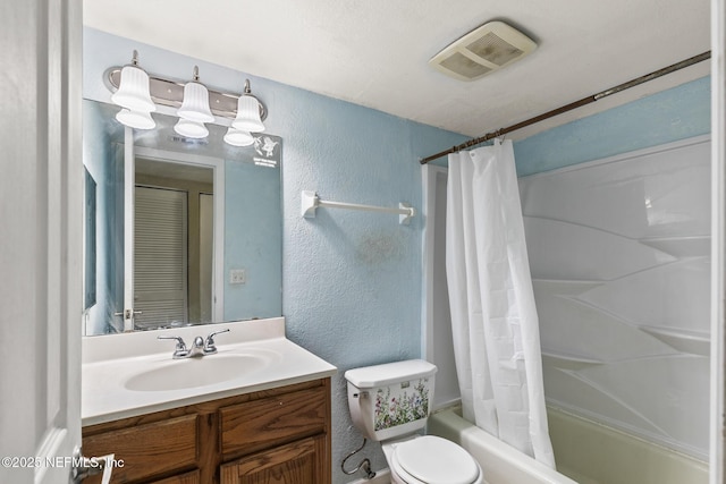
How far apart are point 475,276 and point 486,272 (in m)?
0.10

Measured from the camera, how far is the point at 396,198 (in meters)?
2.06

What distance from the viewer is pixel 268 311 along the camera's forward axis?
1.63 metres

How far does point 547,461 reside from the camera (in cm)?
152

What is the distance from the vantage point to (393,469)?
58.3 inches

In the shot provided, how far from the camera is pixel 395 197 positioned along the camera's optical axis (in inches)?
81.0

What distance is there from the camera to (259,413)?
1.12 metres

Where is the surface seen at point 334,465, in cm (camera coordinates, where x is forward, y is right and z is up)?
(176, -15, -117)

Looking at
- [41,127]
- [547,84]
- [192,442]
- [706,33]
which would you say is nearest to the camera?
[41,127]

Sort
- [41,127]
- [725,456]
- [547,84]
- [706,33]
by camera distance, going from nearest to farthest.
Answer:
1. [725,456]
2. [41,127]
3. [706,33]
4. [547,84]

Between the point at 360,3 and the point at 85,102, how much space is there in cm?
110

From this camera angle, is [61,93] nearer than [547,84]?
Yes

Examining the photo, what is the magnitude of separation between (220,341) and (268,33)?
1.30 m

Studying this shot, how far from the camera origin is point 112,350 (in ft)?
4.30

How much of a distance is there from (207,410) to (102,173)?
997 mm

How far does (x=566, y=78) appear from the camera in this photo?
1.65m

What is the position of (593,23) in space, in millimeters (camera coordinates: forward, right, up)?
(1255, 860, 815)

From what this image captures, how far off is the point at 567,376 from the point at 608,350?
31cm

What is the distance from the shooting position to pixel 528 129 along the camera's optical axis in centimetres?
222

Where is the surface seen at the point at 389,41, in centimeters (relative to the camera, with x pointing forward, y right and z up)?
(136, 11, 81)

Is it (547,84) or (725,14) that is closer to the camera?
(725,14)

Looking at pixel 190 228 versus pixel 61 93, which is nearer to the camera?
pixel 61 93

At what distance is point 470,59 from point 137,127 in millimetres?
1412
